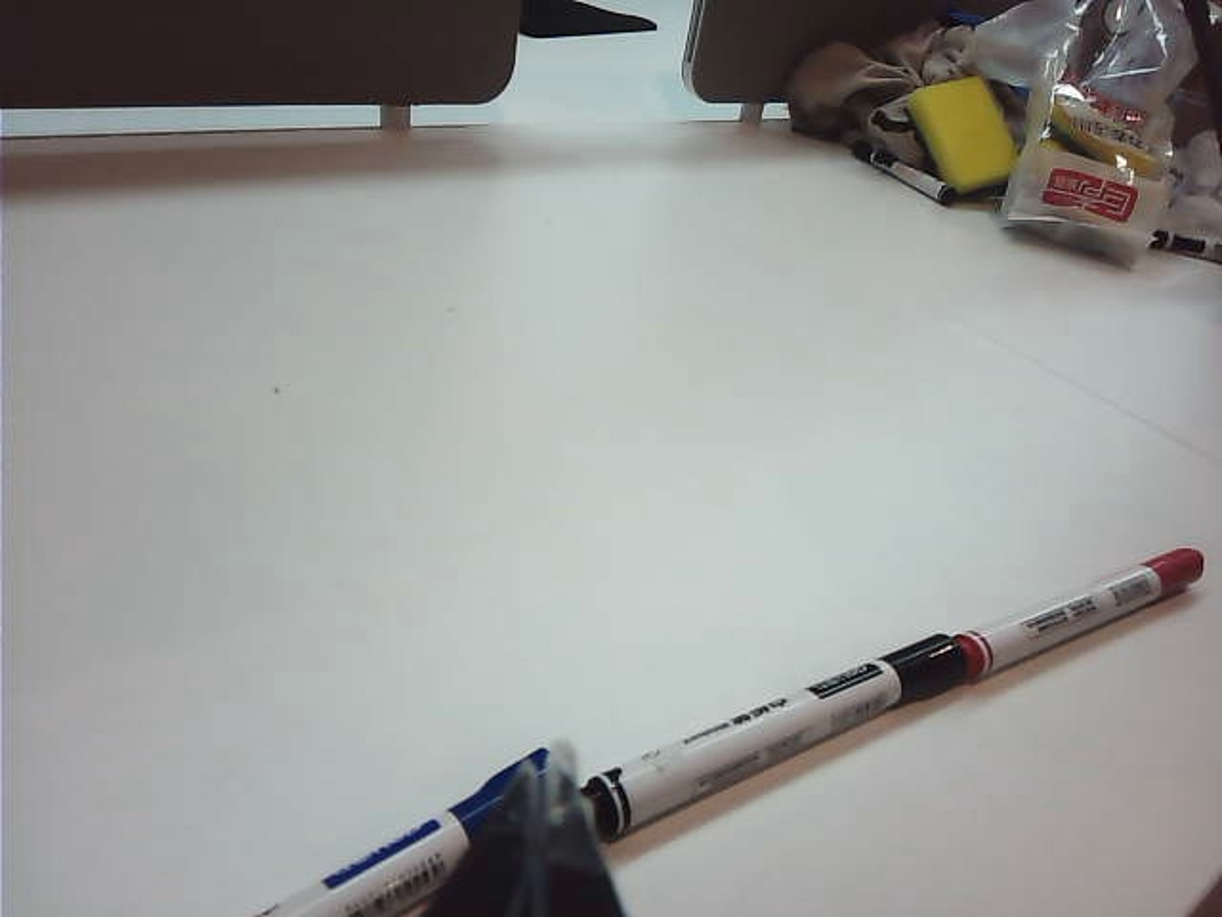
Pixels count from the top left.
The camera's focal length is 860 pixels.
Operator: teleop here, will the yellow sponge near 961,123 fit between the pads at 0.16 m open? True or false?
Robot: true
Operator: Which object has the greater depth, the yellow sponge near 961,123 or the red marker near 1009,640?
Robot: the yellow sponge
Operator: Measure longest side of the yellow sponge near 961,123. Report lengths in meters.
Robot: around 0.11 m
